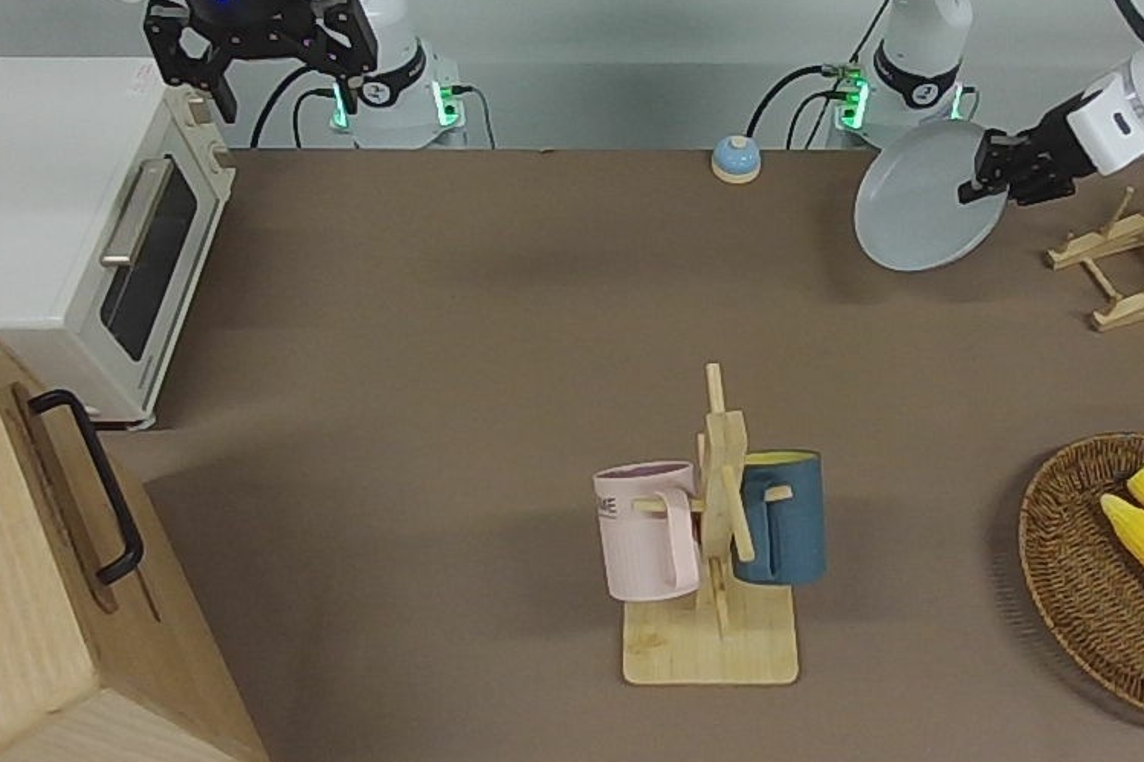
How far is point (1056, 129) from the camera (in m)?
0.900
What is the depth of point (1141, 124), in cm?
83.4
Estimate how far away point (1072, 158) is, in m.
0.896
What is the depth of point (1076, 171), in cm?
90.9
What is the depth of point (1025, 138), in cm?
92.8
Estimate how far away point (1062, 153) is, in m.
0.899
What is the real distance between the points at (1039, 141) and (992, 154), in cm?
4.5
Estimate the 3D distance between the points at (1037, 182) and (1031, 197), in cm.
4.3
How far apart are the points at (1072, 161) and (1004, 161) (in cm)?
7.2
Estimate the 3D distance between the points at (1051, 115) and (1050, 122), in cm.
1.0
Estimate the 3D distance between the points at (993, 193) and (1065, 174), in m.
0.096
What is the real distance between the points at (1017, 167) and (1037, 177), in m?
0.028
